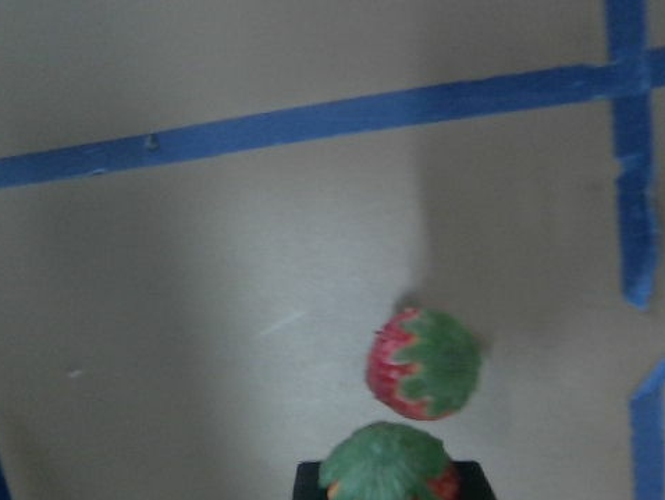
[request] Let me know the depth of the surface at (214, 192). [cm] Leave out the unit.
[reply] 20
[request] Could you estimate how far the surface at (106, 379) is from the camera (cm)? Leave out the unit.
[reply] 23
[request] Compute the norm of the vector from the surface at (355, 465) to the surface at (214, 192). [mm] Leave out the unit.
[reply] 99
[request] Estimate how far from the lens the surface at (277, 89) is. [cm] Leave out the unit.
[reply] 19
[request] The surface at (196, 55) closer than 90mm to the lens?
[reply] No
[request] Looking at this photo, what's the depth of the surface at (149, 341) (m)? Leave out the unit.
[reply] 0.22
